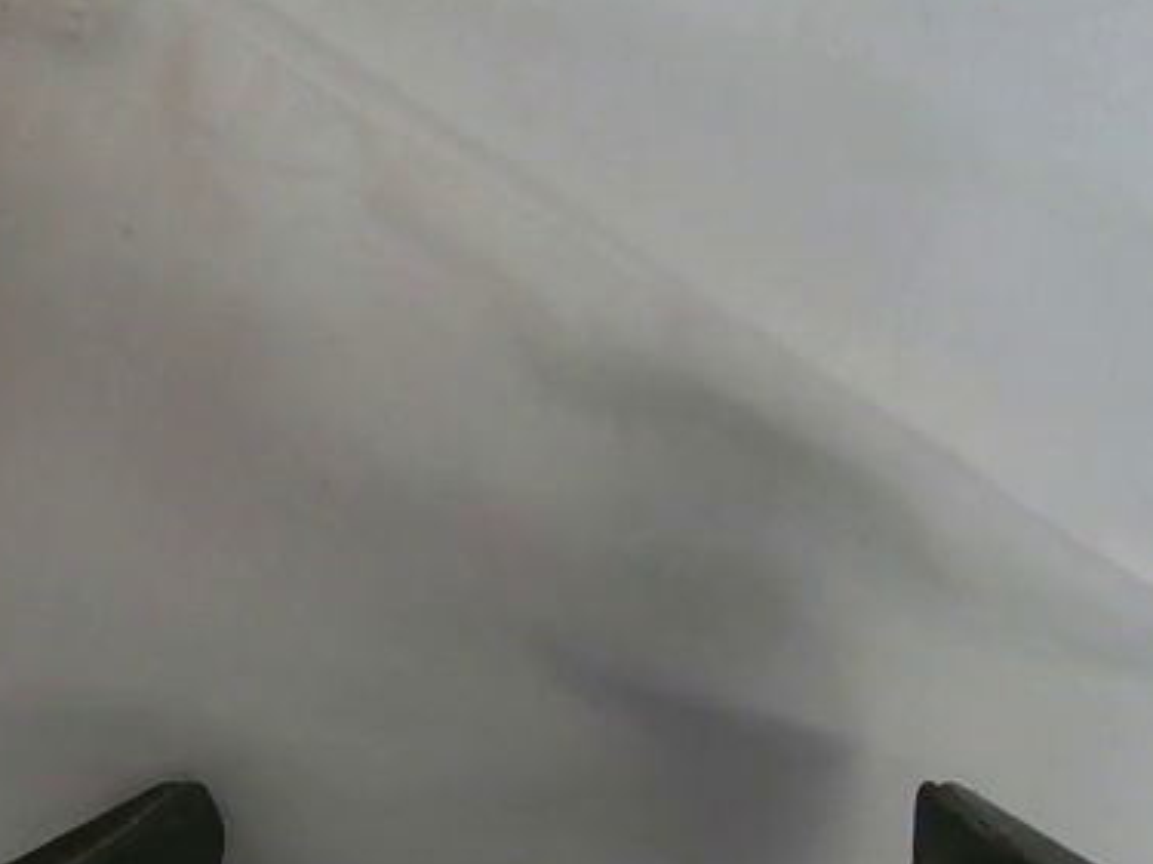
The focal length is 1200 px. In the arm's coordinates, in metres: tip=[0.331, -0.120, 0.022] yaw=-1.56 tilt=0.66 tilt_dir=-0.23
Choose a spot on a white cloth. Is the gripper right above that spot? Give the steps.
White cloth: pixel (124, 410)
Where the gripper would land: (543, 769)
Gap right in the picture ≈ -0.050 m
Gap up in the picture ≈ 0.049 m
Picture right, in the arm's axes = (cos(yaw), sin(yaw)) = (cos(-1.56), sin(-1.56)) = (0.011, -1.000)
Picture up, in the arm's axes = (-sin(yaw), cos(yaw)) = (1.000, 0.011)
Move = gap right * picture right + gap up * picture up = -0.050 * (0.011, -1.000) + 0.049 * (1.000, 0.011) = (0.048, 0.051) m
Target = tip + move = (0.331, -0.120) + (0.048, 0.051) = (0.379, -0.069) m
Length of the move = sqrt(0.048^2 + 0.051^2) = 0.070 m
Lined up (within 0.02 m)? 0.070 >= 0.02, so no
